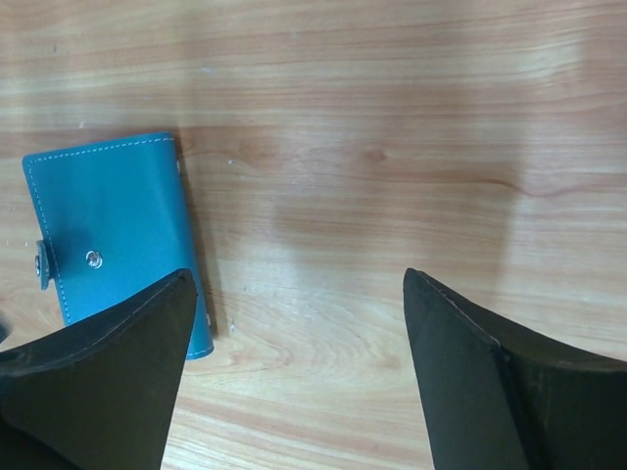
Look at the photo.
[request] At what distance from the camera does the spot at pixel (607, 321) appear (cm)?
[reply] It's about 15.7 cm away.
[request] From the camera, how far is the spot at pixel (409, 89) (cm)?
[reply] I'd say 15.7 cm.
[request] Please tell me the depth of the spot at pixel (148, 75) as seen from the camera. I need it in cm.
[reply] I'd estimate 18.7 cm.
